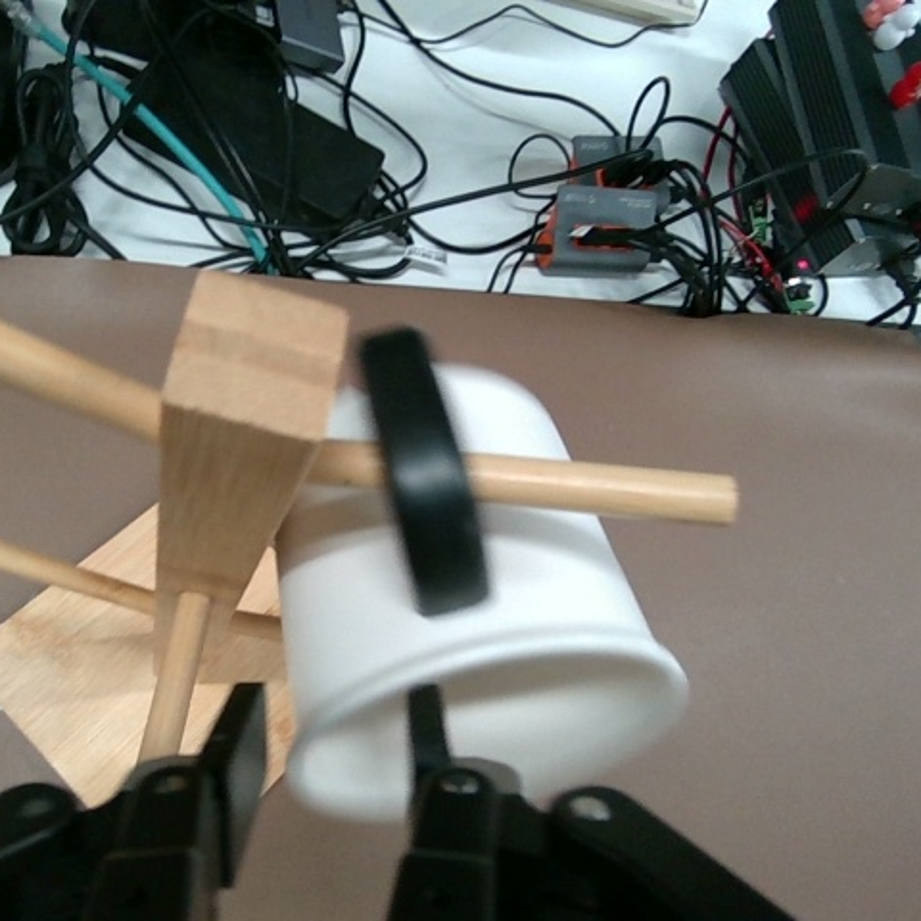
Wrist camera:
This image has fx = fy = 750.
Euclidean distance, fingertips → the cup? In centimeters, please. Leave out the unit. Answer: 6
